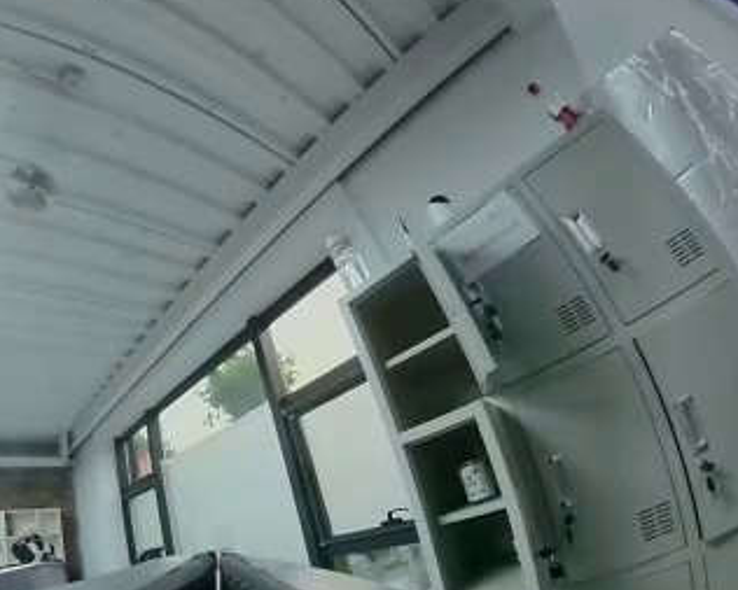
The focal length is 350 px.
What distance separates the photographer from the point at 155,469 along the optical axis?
255.9 centimetres

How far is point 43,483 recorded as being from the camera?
2.61 m

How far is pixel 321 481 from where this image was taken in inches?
70.35

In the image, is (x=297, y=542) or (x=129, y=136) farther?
(x=297, y=542)

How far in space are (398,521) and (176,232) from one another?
1.94 meters

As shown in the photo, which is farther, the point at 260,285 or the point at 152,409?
the point at 152,409

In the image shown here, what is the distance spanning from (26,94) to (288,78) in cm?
109.4

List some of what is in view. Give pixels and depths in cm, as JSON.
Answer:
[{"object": "lockers", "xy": [533, 425], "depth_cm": 77.0}]

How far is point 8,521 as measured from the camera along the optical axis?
6.464 feet

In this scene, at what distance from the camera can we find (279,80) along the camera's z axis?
1.52m

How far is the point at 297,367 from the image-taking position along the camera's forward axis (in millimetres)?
2121

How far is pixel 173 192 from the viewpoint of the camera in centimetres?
166.7

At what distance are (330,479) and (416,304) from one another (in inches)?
43.89

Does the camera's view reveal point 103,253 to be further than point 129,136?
Yes

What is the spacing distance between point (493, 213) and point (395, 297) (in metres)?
0.39

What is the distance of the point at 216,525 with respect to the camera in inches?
81.99

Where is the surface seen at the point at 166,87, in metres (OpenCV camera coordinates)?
(-0.739, -0.920, 1.283)

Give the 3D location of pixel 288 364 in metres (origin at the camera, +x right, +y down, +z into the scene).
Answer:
(-0.486, 0.428, 2.163)
